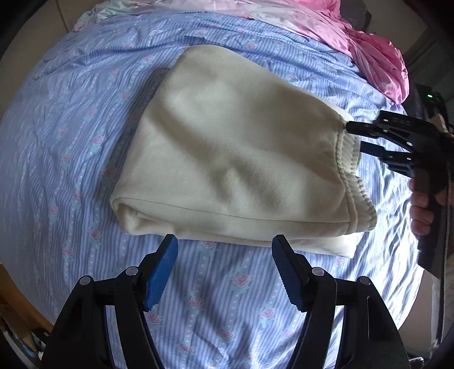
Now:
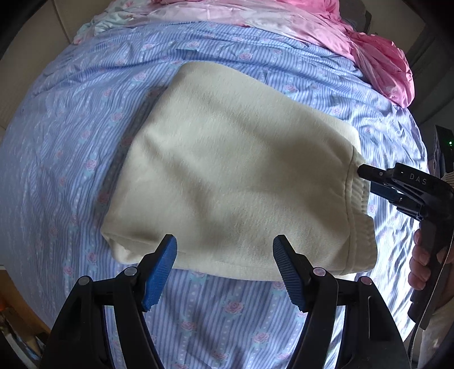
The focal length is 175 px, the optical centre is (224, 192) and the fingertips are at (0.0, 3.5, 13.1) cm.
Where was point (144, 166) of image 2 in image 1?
[154, 139]
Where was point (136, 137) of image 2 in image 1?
[145, 113]
